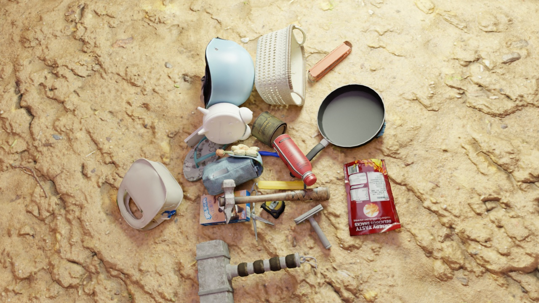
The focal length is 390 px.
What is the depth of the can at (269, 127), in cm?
119.0
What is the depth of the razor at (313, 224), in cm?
107.8
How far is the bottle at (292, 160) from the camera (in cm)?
113.1
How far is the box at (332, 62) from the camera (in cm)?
127.6
